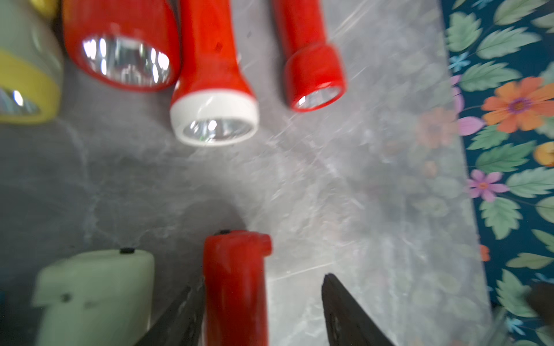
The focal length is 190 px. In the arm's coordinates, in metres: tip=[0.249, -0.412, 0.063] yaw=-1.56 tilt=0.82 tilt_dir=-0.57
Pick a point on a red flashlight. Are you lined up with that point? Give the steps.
Red flashlight: pixel (233, 270)
Spot straight below the gripper: (264, 281)
Error right in the image ~ -0.017 m
Error up in the image ~ 0.007 m
Image right, in the arm's axes = (cos(yaw), sin(yaw)) = (cos(-1.56), sin(-1.56)) = (0.011, -1.000)
Image up, in the arm's axes = (-sin(yaw), cos(yaw)) = (1.000, 0.011)
Move = error right * image right + error up * image up = -0.017 * (0.011, -1.000) + 0.007 * (1.000, 0.011) = (0.007, 0.017) m
New position = tip + move = (0.249, -0.412) + (0.007, 0.017) = (0.256, -0.395) m
Length of the move = sqrt(0.007**2 + 0.017**2) = 0.018 m
Lined up (within 0.02 m)? 0.018 < 0.02, so yes
